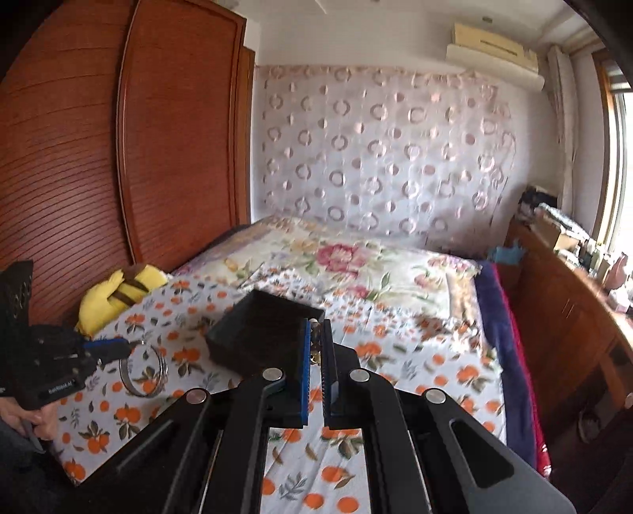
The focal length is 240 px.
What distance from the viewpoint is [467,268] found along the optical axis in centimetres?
117.5

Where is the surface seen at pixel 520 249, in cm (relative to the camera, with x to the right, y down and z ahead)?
(150.1, -12.9, 131.1)

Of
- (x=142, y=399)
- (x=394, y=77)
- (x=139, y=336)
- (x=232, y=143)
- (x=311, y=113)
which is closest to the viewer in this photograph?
(x=142, y=399)

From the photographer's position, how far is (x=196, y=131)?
0.945 m

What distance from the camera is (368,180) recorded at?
6.409 ft

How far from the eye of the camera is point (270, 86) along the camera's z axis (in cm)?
181.1

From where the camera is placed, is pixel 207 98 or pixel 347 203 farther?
pixel 347 203

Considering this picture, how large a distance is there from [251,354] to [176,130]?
3.416 ft

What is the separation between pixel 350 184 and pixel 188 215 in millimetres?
1407

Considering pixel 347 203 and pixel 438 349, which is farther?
pixel 347 203

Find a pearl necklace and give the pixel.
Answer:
(315, 348)

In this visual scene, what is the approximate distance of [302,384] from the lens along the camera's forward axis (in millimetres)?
80

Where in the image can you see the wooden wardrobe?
(99, 158)

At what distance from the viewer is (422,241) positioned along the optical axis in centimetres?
201.8

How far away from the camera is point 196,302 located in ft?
1.435

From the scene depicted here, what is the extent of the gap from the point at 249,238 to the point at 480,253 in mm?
1898

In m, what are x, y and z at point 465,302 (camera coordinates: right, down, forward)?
(0.662, 0.156, 0.921)

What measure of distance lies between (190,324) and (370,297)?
0.708 m

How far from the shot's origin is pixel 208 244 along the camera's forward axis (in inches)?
48.30
